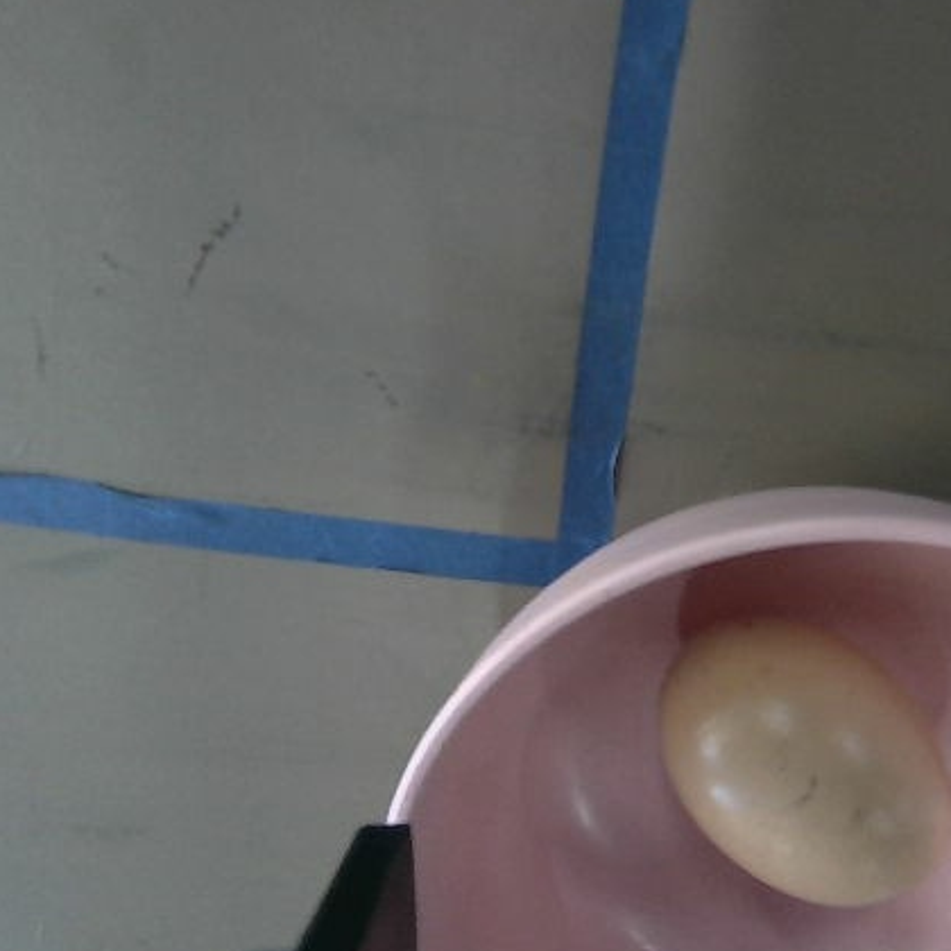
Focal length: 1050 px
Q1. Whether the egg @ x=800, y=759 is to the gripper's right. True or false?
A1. true

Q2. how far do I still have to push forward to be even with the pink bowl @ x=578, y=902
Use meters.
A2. 0.030

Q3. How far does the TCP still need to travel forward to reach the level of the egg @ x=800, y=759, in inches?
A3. 1.1

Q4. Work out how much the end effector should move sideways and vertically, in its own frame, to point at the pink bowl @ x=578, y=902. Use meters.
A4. 0.019 to the left; 0.023 down

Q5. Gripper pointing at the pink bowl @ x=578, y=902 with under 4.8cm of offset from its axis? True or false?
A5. true

